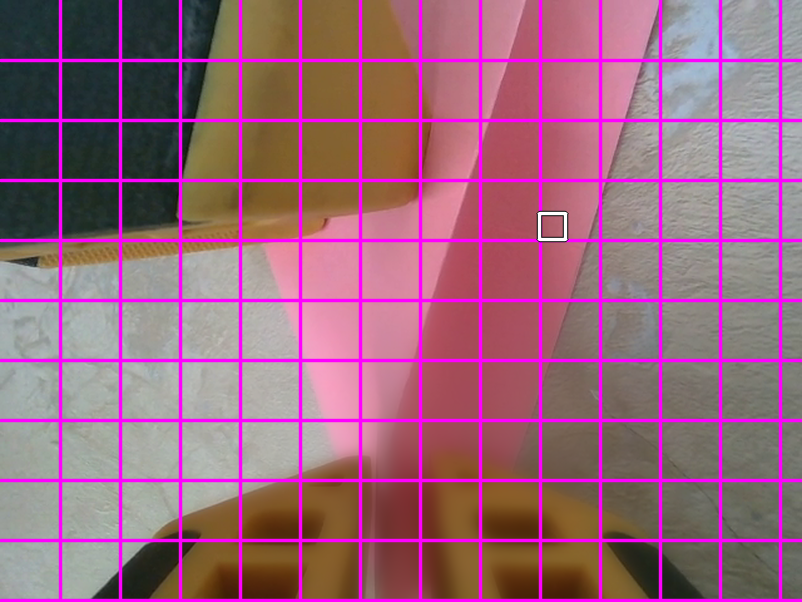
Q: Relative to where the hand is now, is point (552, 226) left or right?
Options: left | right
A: right
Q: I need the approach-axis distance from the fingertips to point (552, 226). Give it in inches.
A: 0.5 in.
